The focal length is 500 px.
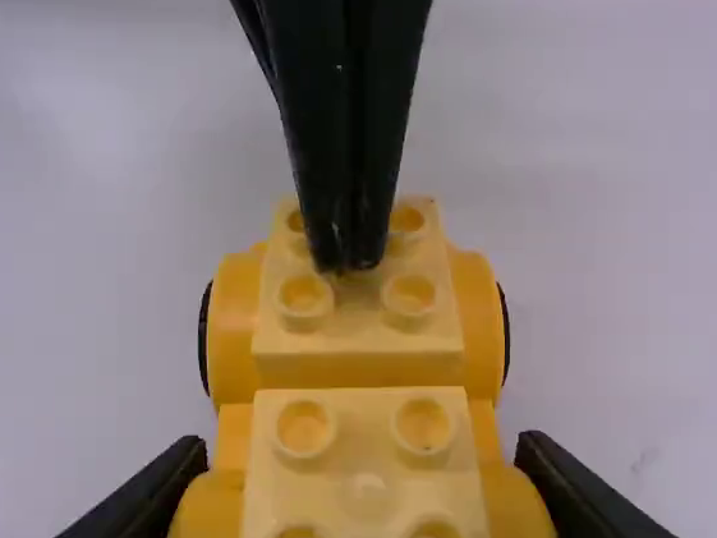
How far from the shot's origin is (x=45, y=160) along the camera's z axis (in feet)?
0.558

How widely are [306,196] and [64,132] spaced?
0.507 feet

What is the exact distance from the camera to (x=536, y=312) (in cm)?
13.2

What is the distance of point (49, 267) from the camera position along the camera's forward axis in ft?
0.462

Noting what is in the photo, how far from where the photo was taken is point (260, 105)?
0.191 metres

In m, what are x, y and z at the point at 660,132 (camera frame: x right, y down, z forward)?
(0.112, -0.051, 0.184)

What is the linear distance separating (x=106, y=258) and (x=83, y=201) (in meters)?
0.028

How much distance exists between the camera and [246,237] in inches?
5.85

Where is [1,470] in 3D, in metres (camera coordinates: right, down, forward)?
(-0.076, 0.043, 0.106)

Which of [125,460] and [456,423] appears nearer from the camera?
[456,423]

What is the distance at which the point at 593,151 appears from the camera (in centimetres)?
17.6

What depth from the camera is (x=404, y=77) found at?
0.203ft

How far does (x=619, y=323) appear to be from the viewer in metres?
0.130

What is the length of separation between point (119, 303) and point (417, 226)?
0.088 m

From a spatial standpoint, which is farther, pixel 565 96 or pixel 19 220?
pixel 565 96

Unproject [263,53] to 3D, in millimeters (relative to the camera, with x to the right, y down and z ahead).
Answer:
(-16, -37, 87)

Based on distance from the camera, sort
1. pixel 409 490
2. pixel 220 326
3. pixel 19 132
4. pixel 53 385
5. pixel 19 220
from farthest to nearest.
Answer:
pixel 19 132 > pixel 19 220 > pixel 53 385 > pixel 220 326 > pixel 409 490

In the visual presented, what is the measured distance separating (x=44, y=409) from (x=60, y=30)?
0.190m

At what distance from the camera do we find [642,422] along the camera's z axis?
0.372 ft

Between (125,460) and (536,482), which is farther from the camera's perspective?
(125,460)

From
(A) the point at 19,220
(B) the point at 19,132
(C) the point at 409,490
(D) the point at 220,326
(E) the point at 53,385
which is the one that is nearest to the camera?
(C) the point at 409,490

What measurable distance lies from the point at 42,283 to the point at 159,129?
71mm
